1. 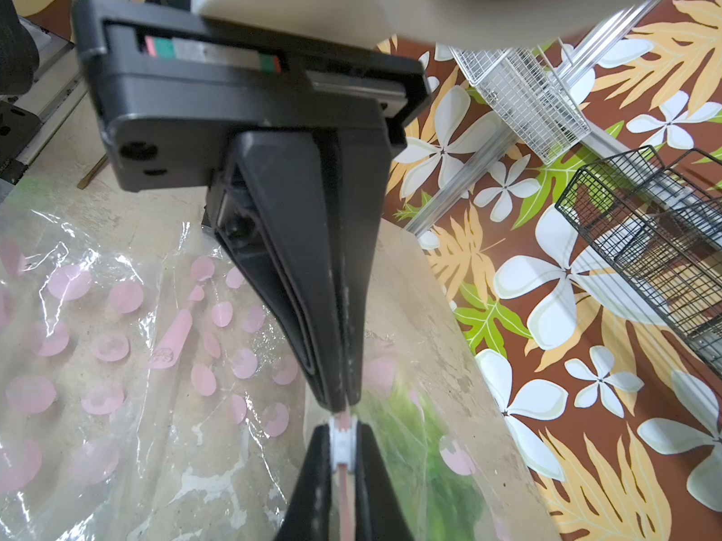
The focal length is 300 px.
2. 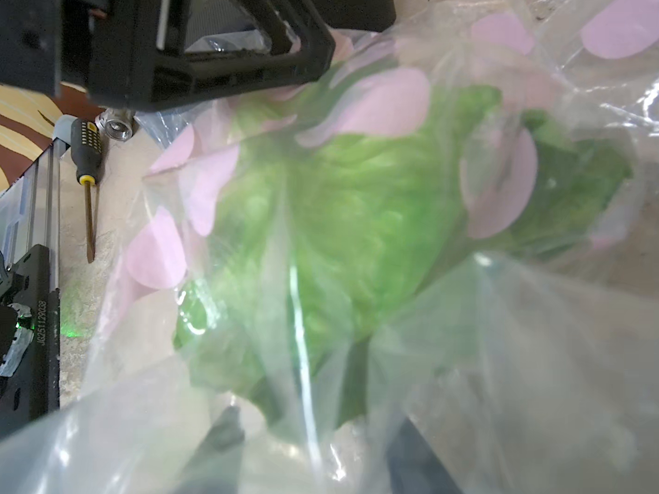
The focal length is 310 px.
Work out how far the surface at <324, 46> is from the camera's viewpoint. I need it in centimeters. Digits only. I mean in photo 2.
11.2
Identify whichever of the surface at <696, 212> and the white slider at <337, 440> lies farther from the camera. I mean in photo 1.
surface at <696, 212>
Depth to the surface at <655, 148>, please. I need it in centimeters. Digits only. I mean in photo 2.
12.3
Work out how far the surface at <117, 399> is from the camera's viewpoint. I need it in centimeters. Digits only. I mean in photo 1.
22.2
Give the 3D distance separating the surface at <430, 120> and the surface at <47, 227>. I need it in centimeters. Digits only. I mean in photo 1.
65.5
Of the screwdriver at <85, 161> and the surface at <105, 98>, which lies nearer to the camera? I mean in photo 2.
surface at <105, 98>
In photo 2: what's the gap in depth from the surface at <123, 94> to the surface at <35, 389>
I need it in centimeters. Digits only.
13.4
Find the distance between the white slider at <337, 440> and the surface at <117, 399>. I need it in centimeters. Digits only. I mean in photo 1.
22.9
